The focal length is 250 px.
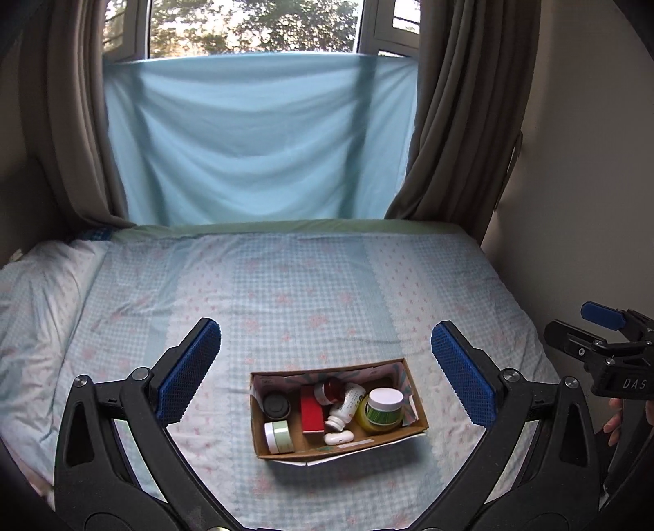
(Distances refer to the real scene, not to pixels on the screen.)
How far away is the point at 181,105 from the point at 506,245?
1478mm

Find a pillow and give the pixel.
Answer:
(36,294)

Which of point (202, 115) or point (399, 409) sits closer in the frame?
point (399, 409)

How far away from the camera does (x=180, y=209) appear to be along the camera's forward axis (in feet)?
3.361

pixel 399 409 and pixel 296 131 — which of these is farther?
pixel 296 131

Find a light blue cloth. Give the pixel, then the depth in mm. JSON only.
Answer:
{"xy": [261, 138], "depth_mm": 897}

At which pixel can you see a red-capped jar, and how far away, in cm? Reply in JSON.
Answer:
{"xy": [329, 389], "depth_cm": 43.5}

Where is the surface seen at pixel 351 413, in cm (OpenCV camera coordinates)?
(4.9, 32.7, 42.7)

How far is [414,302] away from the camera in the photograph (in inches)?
27.44

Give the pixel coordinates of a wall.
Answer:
(580, 184)

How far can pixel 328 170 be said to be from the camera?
1.039m

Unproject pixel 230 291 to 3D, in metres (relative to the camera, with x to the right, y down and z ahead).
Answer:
(-0.272, 0.113, 0.668)

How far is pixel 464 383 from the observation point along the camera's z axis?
0.250 ft

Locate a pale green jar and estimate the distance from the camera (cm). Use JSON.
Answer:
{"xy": [279, 436], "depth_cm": 35.5}

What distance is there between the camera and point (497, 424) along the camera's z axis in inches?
1.79

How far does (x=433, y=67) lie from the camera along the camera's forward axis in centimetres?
62.9

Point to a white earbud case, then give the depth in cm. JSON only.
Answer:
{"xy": [337, 438], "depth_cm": 38.7}

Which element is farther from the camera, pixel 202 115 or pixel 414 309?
pixel 202 115

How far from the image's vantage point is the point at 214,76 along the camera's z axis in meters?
0.693

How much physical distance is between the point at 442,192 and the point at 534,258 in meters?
0.488

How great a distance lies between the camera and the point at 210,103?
0.760 meters

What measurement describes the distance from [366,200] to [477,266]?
596 millimetres

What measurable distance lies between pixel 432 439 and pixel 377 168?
3.380 feet
